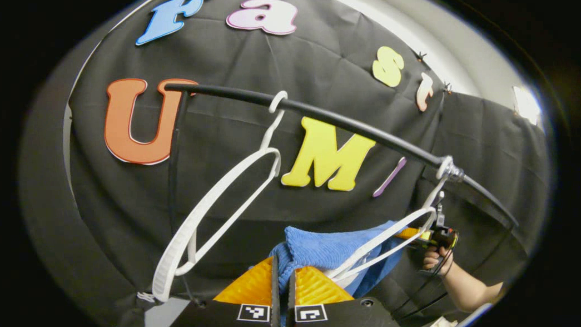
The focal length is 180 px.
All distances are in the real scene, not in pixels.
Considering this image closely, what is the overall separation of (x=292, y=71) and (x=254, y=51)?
0.435 ft

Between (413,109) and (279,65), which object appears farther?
(413,109)

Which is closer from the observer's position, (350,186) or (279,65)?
(279,65)

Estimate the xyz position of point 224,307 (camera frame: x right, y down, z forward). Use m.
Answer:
(-0.031, 0.076, 0.052)

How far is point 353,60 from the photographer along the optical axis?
0.514m

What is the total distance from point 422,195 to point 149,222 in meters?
1.306

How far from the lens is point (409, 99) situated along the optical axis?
2.145ft

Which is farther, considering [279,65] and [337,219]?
[337,219]

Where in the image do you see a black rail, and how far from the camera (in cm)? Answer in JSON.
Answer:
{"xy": [319, 113], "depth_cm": 19.3}

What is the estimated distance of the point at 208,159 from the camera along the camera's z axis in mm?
472

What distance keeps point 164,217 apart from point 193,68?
0.548 metres

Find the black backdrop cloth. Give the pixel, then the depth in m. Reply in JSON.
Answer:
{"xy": [242, 143], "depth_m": 0.491}

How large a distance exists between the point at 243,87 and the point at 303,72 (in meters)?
0.189

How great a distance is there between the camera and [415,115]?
680mm

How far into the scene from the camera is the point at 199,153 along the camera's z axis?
458mm

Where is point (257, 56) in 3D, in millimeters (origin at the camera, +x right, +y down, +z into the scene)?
(-91, -353, 418)

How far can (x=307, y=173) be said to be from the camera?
1.961 ft

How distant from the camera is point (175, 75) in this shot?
35.2 centimetres

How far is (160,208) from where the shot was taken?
0.458 meters
